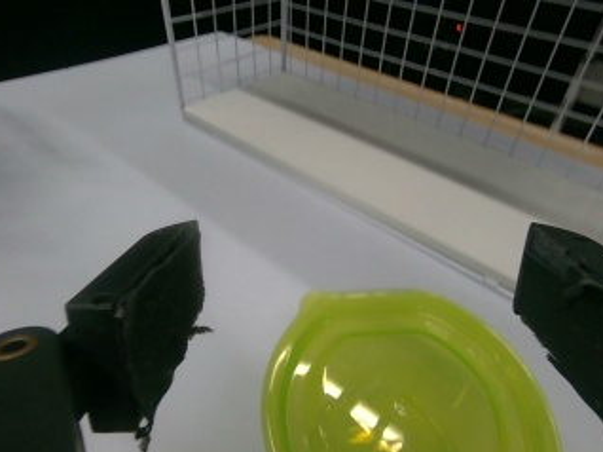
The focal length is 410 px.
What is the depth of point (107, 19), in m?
0.58
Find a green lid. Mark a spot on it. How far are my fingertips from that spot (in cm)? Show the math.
Where the fingertips would meet: at (350, 251), depth ~ 11.2 cm
Green lid: at (397, 380), depth ~ 16.0 cm
Ahead = object depth - fingertip depth = 16.0 - 11.2 = 4.8 cm
Right of the fingertips ~ 2.2 cm
Down from the fingertips ~ 5.3 cm
Distance = sqrt(ahead**2 + right**2 + down**2) = sqrt(4.8**2 + 2.2**2 + 5.3**2) = 7.5 cm
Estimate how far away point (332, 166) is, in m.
0.36
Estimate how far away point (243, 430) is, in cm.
19.7
